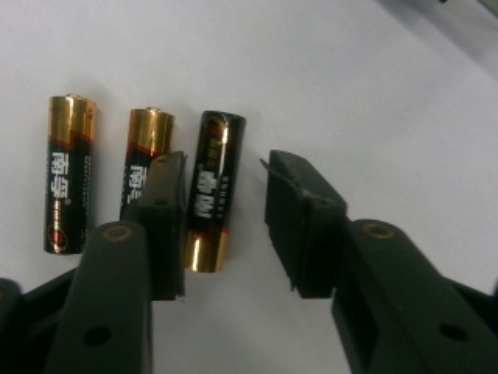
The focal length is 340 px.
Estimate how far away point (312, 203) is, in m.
0.07
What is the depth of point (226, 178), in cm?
10.2
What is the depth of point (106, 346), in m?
0.05
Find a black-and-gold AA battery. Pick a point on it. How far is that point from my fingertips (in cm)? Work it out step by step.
Where the fingertips would meet: at (228, 206), depth ≈ 11.2 cm
Black-and-gold AA battery: at (72, 109), depth ≈ 10.3 cm
Ahead = object depth - fingertip depth = 10.3 - 11.2 = -0.9 cm
Right of the fingertips ≈ -4.8 cm
Down from the fingertips ≈ -3.0 cm
Total distance = sqrt(ahead^2 + right^2 + down^2) = sqrt((-0.9)^2 + (-4.8)^2 + (-3.0)^2) = 5.7 cm
